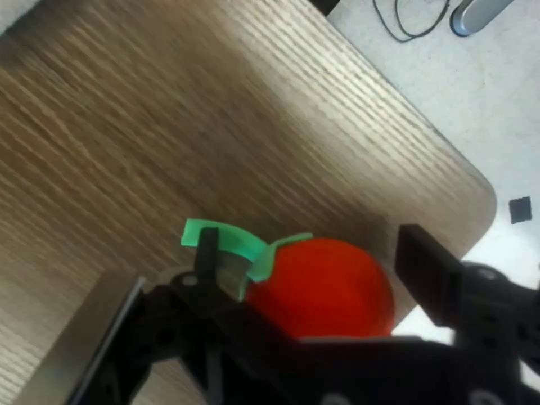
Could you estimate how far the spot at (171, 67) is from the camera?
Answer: 14.9 centimeters from the camera.
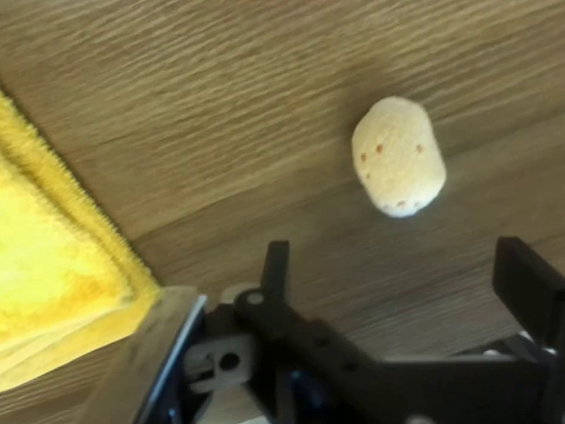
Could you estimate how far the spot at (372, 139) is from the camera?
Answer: 19.5 centimeters from the camera.
